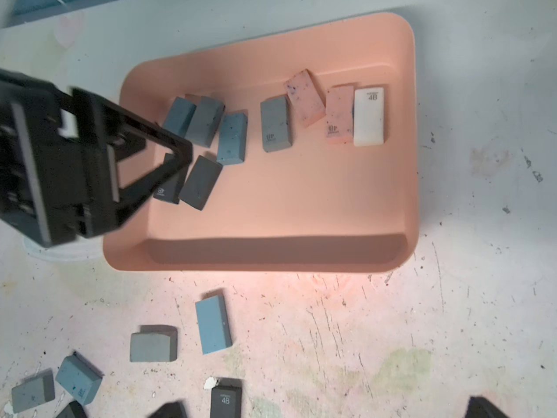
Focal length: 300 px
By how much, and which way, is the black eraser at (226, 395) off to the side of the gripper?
0.077m to the left.
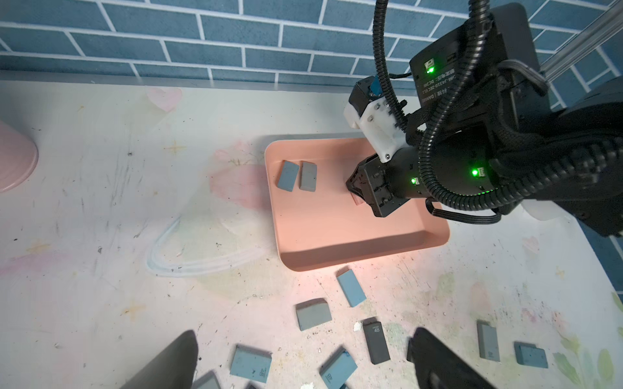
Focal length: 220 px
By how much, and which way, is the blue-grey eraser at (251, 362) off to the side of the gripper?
0.062m to the left.
